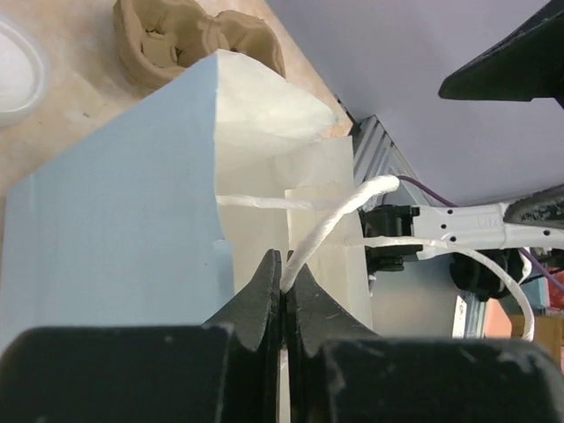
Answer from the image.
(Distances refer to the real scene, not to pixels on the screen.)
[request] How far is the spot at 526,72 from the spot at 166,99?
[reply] Roughly 19.9 cm in a straight line.
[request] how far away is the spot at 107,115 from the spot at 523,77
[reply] Somewhere around 38.4 cm.
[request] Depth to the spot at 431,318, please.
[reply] About 78.3 cm from the camera.
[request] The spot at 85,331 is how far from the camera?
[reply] I'd estimate 3.3 cm.
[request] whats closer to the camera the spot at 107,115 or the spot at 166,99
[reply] The spot at 166,99, by the look of it.
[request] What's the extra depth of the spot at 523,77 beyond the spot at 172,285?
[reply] Roughly 4.0 cm.
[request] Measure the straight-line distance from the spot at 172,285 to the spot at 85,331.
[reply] Approximately 14.6 cm.
